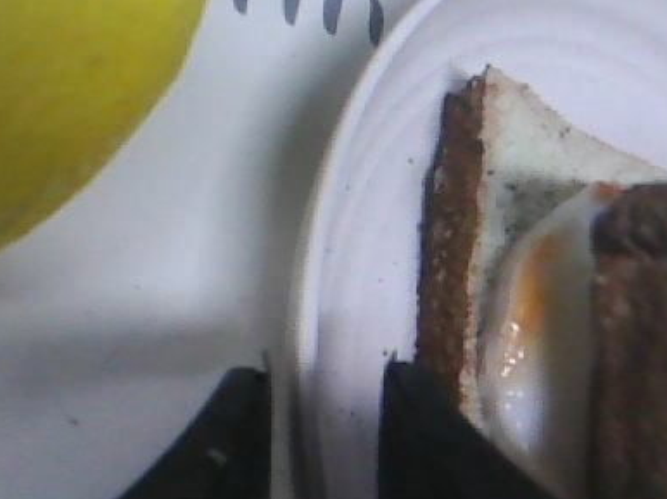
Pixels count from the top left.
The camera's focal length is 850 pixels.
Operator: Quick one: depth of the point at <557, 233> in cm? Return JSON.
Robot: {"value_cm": 15}
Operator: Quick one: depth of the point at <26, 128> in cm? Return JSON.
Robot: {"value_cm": 9}
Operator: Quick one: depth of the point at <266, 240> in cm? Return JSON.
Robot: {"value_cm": 16}
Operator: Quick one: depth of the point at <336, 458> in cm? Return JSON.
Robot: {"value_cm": 15}
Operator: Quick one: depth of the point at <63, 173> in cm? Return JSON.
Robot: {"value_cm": 10}
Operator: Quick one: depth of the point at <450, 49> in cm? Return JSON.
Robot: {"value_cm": 19}
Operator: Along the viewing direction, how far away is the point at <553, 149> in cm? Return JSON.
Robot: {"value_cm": 17}
